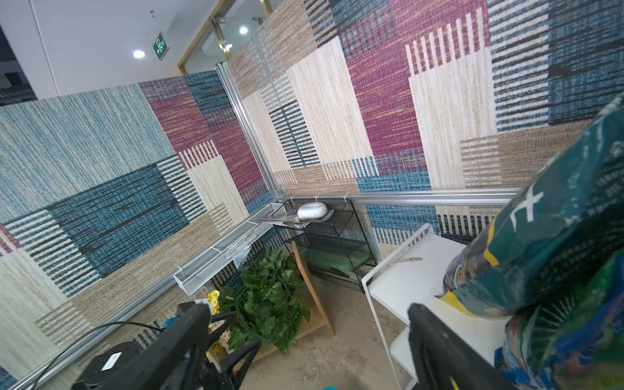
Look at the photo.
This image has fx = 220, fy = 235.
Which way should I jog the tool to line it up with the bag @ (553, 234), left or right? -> Right
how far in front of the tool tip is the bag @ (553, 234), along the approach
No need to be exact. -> 5 cm
